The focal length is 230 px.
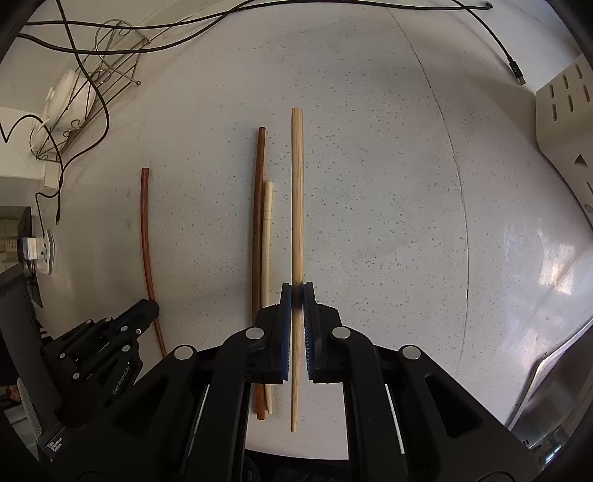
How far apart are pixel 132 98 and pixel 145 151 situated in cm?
9.8

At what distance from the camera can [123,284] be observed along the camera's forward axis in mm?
200

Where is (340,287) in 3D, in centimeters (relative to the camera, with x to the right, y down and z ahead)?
(3.0, 3.5, 14.5)

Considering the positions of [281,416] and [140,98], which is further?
[140,98]

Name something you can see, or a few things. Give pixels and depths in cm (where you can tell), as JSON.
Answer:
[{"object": "pale bamboo chopstick", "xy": [297, 193], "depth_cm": 12.1}, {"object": "cream slotted utensil holder", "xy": [563, 122]}, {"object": "shorter cream chopstick", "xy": [267, 237], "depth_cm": 15.2}]

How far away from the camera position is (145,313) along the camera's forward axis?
0.163 m

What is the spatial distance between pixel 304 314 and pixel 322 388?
104 millimetres

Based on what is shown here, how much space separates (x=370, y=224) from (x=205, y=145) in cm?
14.0

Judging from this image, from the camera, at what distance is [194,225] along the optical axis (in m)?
0.171

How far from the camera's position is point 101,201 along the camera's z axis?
0.682ft

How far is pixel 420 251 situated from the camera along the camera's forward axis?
0.433 feet

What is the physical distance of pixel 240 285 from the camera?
0.533 ft

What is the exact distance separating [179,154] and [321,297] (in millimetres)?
166

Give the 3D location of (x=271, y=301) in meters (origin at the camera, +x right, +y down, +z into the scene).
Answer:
(-0.017, 0.048, 0.157)

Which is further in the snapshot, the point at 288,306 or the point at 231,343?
the point at 288,306

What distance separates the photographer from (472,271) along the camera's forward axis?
122 mm

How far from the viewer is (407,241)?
0.440 ft

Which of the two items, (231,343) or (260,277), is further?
(260,277)
